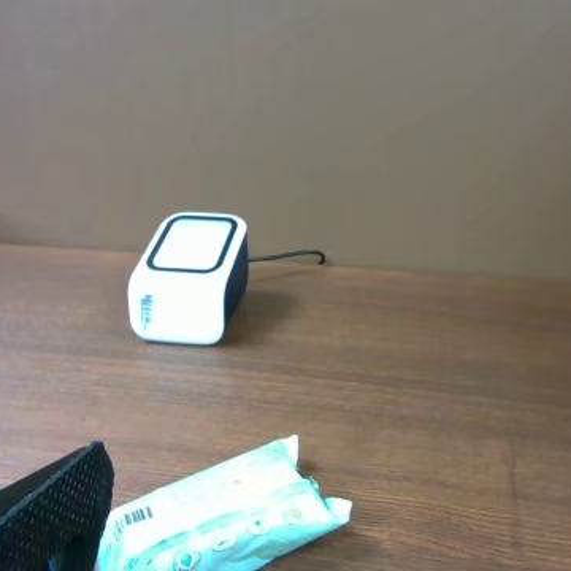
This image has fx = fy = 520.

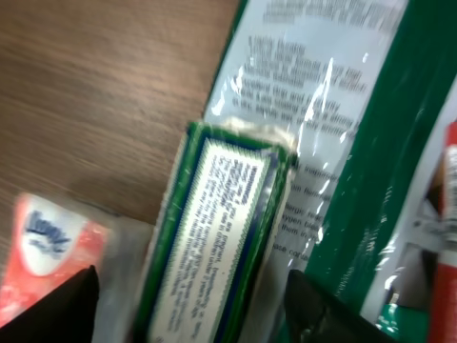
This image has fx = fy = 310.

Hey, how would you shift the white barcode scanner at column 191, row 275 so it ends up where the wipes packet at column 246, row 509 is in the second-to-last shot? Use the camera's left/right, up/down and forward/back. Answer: 9.0 centimetres right; 12.5 centimetres down; 18.8 centimetres back
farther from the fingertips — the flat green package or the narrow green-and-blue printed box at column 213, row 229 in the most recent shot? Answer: the flat green package
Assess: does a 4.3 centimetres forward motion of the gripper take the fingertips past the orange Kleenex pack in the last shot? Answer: yep
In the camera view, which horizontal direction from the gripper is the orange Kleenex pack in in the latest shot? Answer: left
